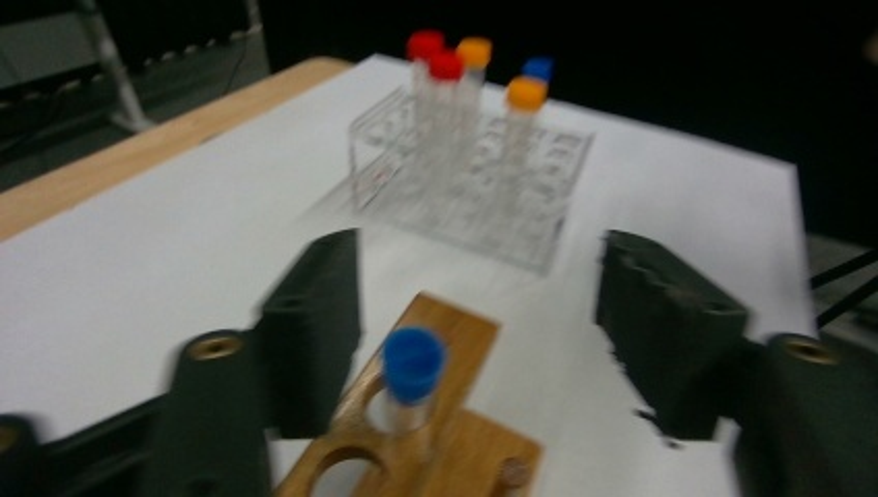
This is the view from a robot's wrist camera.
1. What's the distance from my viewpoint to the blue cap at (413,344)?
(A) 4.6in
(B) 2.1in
A
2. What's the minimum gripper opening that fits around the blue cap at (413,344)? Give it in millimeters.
14mm
